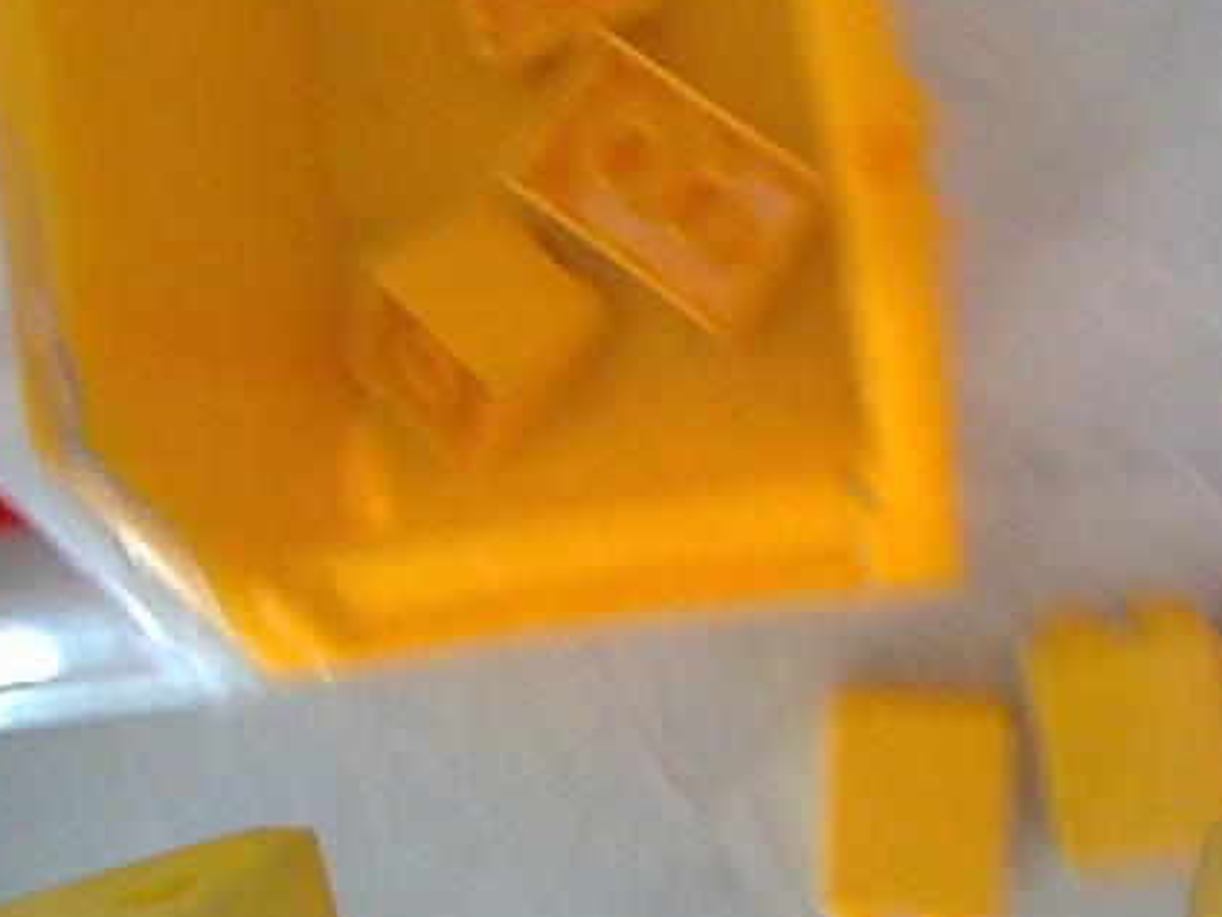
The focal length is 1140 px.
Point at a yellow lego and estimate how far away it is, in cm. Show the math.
Position in the image: (634, 161)
Edges: (552, 100), (787, 270)
Size in the image = sqrt((787 - 552)^2 + (270 - 100)^2) = 290 px
Physical size: about 5.0 cm
Distance = focal length * physical size / size in the image = 1140 * 5.0 / 290 = 19.7 cm
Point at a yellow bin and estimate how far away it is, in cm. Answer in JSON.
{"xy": [236, 85], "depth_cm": 19.6}
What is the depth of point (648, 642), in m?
0.220
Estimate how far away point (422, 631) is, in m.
0.189
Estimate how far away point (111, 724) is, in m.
0.239
